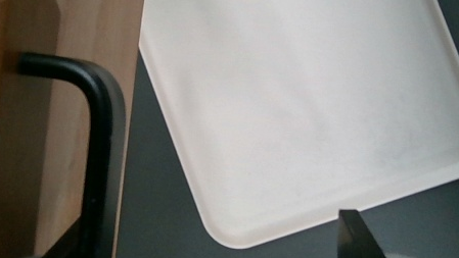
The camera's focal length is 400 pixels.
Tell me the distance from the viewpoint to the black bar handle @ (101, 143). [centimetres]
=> roughly 11.3 cm
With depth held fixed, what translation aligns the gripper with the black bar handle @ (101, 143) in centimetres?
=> left: 3.1 cm, up: 4.1 cm
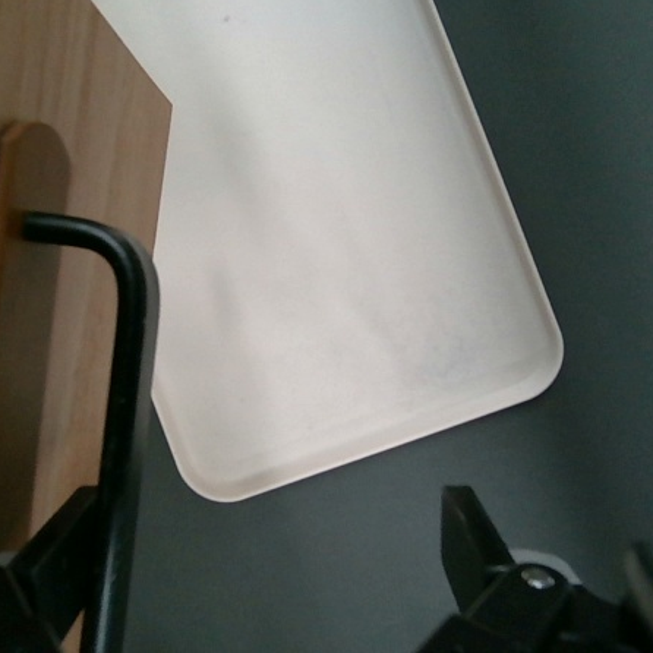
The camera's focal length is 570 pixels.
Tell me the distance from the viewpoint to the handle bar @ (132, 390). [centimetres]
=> roughly 12.9 cm
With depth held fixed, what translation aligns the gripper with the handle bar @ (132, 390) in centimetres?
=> left: 3.0 cm, up: 3.6 cm
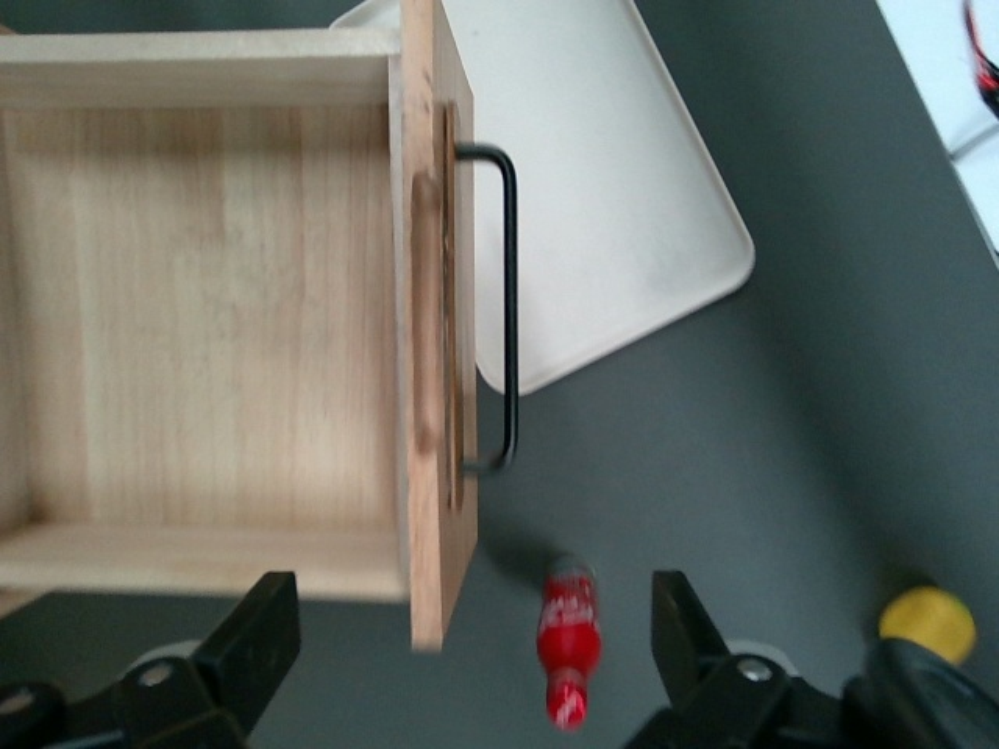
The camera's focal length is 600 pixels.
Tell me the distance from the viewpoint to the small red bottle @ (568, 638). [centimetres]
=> roughly 46.5 cm
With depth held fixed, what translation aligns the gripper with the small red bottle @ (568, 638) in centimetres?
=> right: 5.6 cm, down: 19.0 cm
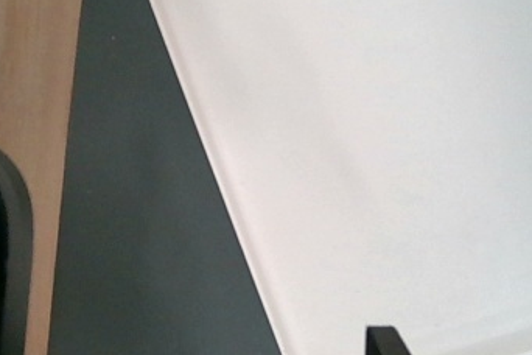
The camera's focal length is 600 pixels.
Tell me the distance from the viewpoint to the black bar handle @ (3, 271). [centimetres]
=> roughly 10.9 cm
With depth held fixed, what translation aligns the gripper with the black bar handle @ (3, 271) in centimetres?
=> left: 3.0 cm, up: 3.3 cm
